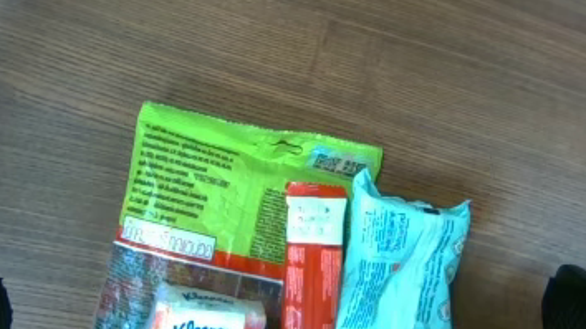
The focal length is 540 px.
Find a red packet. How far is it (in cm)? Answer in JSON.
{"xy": [317, 202], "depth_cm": 28.9}
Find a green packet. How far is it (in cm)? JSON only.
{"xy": [214, 166], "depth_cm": 28.6}
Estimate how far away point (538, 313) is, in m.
0.345
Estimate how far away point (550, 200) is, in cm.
35.4
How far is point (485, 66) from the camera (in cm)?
35.2
